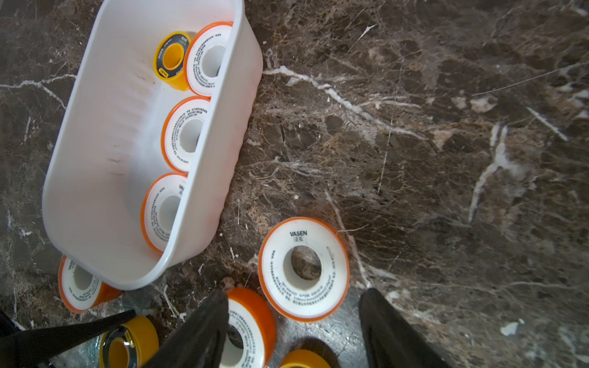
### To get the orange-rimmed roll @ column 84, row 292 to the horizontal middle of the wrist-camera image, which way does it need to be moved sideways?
right

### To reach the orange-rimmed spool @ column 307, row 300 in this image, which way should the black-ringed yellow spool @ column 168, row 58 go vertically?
down

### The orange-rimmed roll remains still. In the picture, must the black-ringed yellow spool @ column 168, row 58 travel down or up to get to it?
down

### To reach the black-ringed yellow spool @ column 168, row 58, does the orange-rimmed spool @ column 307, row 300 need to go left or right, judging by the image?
left

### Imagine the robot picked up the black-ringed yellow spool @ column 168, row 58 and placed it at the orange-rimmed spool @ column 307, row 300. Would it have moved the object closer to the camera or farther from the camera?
closer

